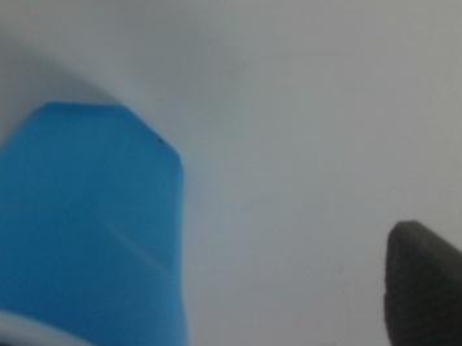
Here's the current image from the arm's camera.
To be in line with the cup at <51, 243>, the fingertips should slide 33 millimeters to the left.
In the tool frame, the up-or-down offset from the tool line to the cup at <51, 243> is 12 millimeters up.
